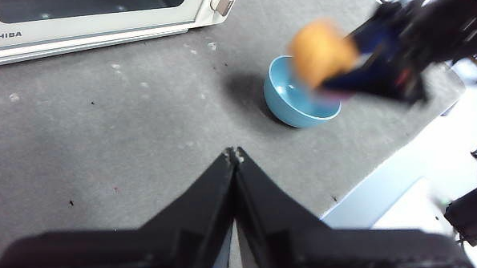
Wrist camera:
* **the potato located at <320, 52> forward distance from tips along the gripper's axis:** 23.1 cm
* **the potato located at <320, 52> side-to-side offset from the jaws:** 8.2 cm right
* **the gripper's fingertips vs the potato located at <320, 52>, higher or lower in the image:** lower
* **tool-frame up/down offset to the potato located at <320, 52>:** 2.0 cm down
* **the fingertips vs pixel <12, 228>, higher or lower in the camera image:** higher
